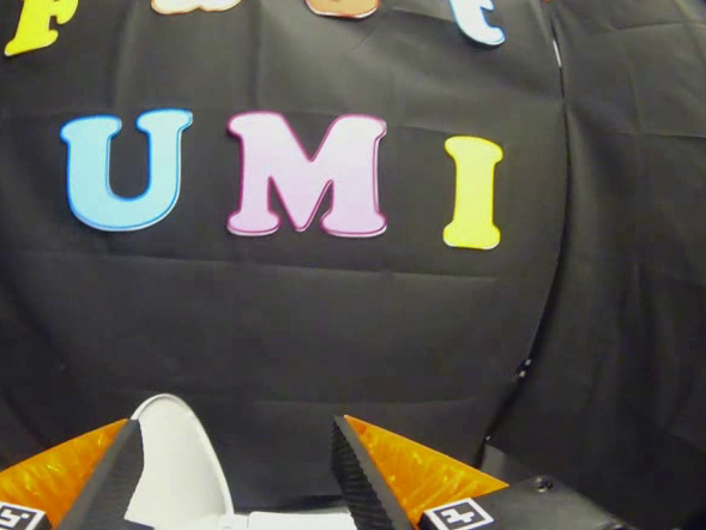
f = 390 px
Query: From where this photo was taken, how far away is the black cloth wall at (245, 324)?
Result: around 907 millimetres
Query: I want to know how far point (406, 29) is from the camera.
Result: around 833 millimetres
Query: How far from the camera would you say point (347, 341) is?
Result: around 966 millimetres
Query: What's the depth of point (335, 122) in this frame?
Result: around 848 millimetres
